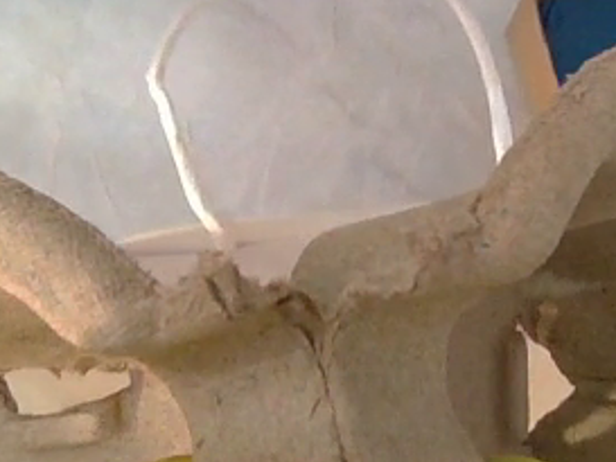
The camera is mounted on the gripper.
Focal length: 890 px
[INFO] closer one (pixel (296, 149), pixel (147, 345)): Pixel (147, 345)
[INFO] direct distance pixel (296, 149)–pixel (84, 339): 17 inches
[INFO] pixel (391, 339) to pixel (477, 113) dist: 17 inches
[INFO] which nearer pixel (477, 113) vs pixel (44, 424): Pixel (44, 424)
